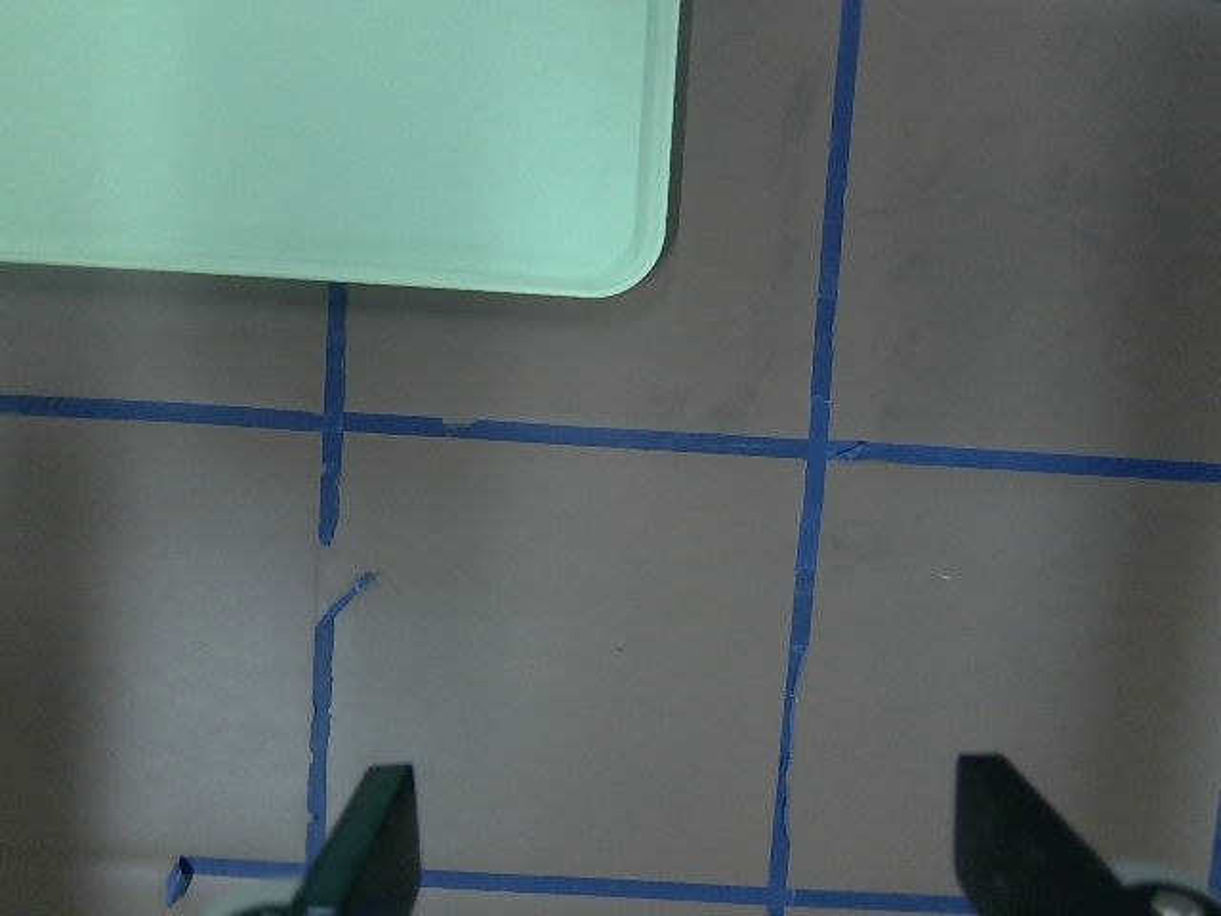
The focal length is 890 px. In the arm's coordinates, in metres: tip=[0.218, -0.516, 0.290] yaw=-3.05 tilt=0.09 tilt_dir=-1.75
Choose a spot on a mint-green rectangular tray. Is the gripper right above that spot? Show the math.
Mint-green rectangular tray: pixel (464, 144)
Spot straight below the gripper: (631, 564)
Error right in the picture ≈ -0.075 m
Error up in the picture ≈ 0.207 m
Picture right, in the arm's axes = (cos(yaw), sin(yaw)) = (cos(-3.05), sin(-3.05)) = (-0.996, -0.091)
Picture up, in the arm's axes = (-sin(yaw), cos(yaw)) = (0.091, -0.996)
Move = error right * picture right + error up * picture up = -0.075 * (-0.996, -0.091) + 0.207 * (0.091, -0.996) = (0.094, -0.199) m
New position = tip + move = (0.218, -0.516) + (0.094, -0.199) = (0.312, -0.715) m
Length of the move = sqrt(0.094^2 + (-0.199)^2) = 0.220 m
Lined up (within 0.02 m)? 0.220 >= 0.02, so no
